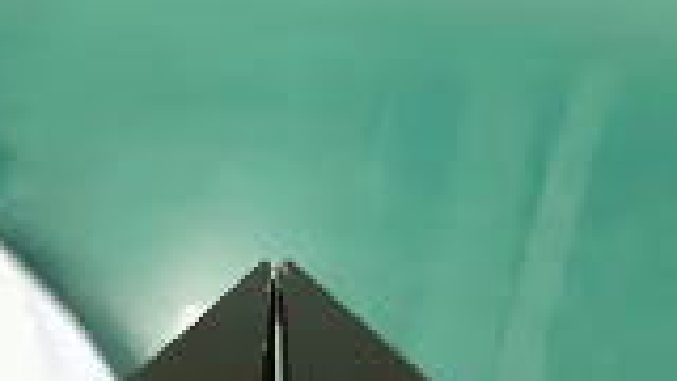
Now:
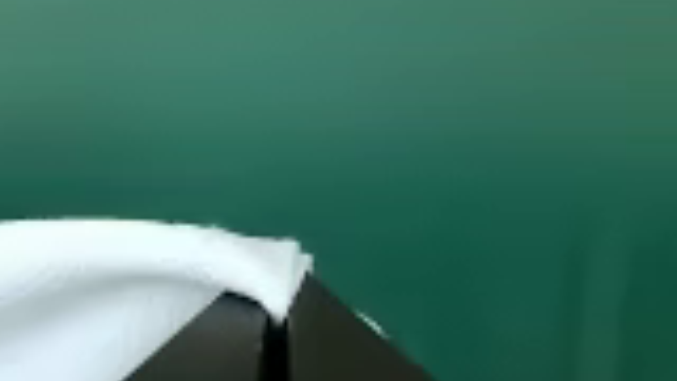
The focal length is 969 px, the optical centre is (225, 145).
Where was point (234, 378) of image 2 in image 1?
on the gripper
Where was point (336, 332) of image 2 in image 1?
on the gripper
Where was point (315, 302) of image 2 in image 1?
on the gripper
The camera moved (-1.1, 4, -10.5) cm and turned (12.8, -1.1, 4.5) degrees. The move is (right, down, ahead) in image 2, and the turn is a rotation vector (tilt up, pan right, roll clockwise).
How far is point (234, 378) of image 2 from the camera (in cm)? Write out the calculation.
In image 1: it moves with the camera, so can't triangulate
Depth by eye ≈ 12.0 cm
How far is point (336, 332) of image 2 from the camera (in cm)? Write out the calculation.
In image 1: it moves with the camera, so can't triangulate
Depth by eye ≈ 13.7 cm
